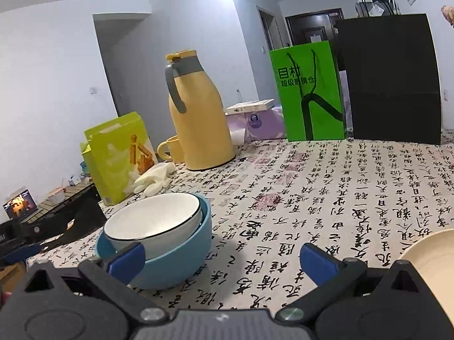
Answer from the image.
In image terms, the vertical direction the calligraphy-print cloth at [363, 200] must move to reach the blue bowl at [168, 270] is down.
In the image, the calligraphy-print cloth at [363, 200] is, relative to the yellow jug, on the right.
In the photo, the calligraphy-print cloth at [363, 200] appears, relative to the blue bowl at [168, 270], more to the right.
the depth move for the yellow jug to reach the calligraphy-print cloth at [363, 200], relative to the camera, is closer
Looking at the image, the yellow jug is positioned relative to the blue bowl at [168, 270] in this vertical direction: up.
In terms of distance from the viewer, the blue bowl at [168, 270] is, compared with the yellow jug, closer.
